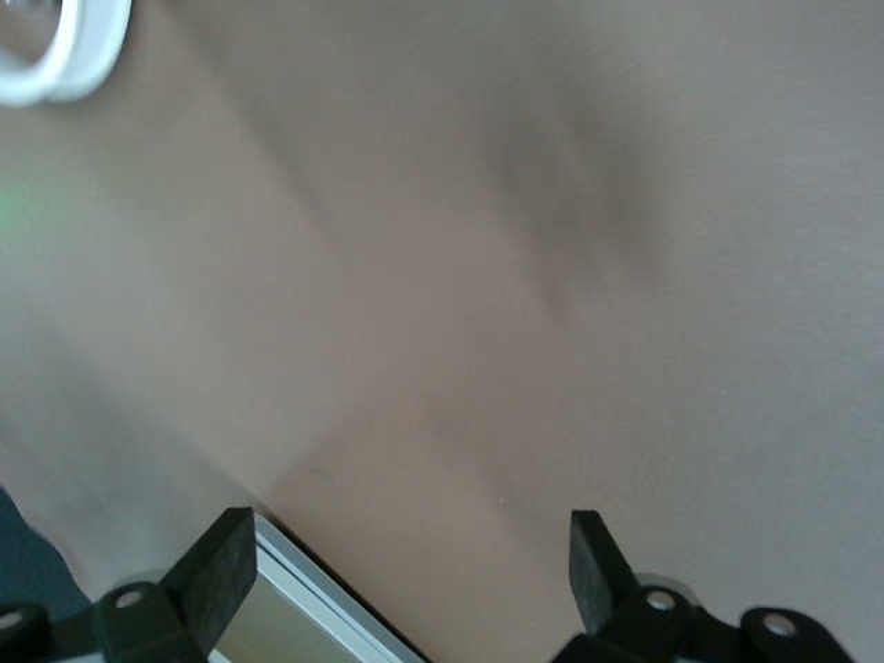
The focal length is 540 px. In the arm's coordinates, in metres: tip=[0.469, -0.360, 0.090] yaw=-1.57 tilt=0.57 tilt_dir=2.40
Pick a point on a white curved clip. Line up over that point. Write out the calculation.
White curved clip: at (78, 61)
Where the gripper would land: (507, 379)
Error right in the image ≈ -0.202 m
Error up in the image ≈ 0.132 m
Image right, in the arm's axes = (cos(yaw), sin(yaw)) = (cos(-1.57), sin(-1.57)) = (0.001, -1.000)
Image up, in the arm's axes = (-sin(yaw), cos(yaw)) = (1.000, 0.001)
Move = error right × image right + error up × image up = -0.202 × (0.001, -1.000) + 0.132 × (1.000, 0.001) = (0.132, 0.202) m
Goal = tip + move = (0.469, -0.360) + (0.132, 0.202) = (0.601, -0.158) m
Length of the move = √(0.132² + 0.202²) = 0.241 m
Lined up to begin with (within 0.02 m)? 0.241 ≥ 0.02, so no
